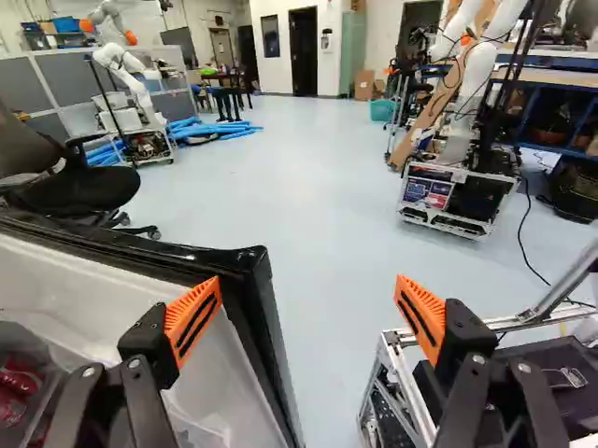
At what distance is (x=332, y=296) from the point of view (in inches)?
43.76

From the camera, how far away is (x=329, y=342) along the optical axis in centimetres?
92.9

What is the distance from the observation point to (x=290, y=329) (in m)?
0.975

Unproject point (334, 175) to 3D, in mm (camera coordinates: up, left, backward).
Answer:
(591, -275, -2289)

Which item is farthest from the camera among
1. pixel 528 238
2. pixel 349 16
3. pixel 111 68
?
pixel 349 16

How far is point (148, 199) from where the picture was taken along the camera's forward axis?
200.5 cm

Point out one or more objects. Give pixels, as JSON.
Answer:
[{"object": "door", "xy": [103, 290]}]

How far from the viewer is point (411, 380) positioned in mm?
337

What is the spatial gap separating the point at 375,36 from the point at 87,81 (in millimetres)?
6396

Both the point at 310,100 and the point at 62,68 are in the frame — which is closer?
the point at 62,68

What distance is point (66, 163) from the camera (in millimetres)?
1301

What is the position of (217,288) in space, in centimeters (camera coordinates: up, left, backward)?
(-4.4, 7.3, -17.8)

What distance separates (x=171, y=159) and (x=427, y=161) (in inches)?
112.84

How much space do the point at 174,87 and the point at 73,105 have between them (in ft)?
4.408

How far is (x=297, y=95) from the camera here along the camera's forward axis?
714.1 centimetres

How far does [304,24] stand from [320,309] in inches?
308.24

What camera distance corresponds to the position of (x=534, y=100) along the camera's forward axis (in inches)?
65.19

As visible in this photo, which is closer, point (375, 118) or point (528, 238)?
point (528, 238)
